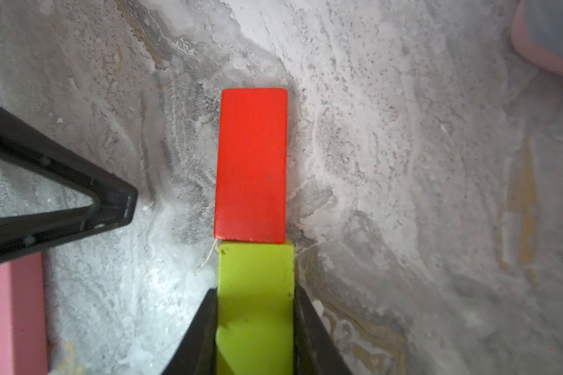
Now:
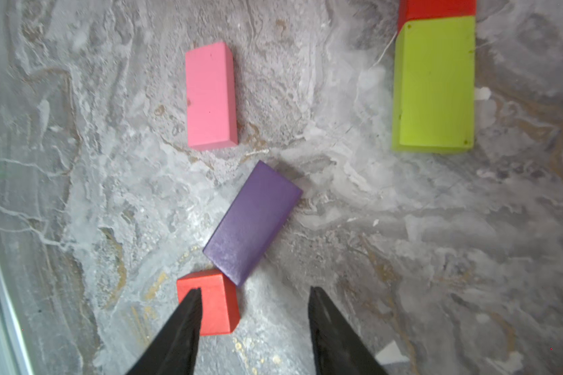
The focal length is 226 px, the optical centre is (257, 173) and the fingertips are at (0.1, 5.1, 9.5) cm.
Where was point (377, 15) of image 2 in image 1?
[203, 200]
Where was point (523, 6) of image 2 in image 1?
[346, 201]
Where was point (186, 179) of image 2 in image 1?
out of view
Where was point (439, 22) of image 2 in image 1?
[250, 245]
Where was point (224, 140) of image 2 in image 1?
out of view
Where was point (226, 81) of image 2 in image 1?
[9, 309]
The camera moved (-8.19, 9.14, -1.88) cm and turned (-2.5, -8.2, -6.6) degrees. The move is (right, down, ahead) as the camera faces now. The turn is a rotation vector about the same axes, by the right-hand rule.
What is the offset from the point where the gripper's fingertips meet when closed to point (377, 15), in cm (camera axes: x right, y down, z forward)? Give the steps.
Match in image 1: (203, 200)
Lens distortion: small
Without the rotation = (203, 200) rotated by (2.5, 8.2, 6.6) degrees = (234, 185)
Parallax in y = 185 - 15 = 170 px
Pixels from centre = 185 - 173 = 12 px
Depth = (focal length · move down - pixels from centre · move ahead) / parallax = (226 · 9.14 - 12 · (-1.88)) / 170 = (2065.64 - (-22.56)) / 170 = 2088.2 / 170 = 12.3 cm
Right of the camera ≈ 6.6 cm
Down from the camera ≈ -8.0 cm
From the fingertips = (right, down, depth) - fingertips = (6.6, -8.0, 12.3) - (0.1, 5.1, 9.5) = (6.5, -13.1, 2.8) cm
Between the fingers? no
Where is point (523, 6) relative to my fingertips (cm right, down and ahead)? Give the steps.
Match in image 1: (346, 201)
Lens distortion: small
Without the rotation = (346, 201) rotated by (2.5, 8.2, 6.6) degrees = (382, 205)
Parallax in y = 205 - 6 = 199 px
Pixels from centre = 205 - 173 = 32 px
Depth = (focal length · move down - pixels from centre · move ahead) / parallax = (226 · 9.14 - 32 · (-1.88)) / 199 = (2065.64 - (-60.16)) / 199 = 2125.8 / 199 = 10.7 cm
Right of the camera ≈ 12.6 cm
Down from the camera ≈ -7.3 cm
From the fingertips = (right, down, depth) - fingertips = (12.6, -7.3, 10.7) - (0.1, 5.1, 9.5) = (12.5, -12.4, 1.2) cm
Between the fingers? no
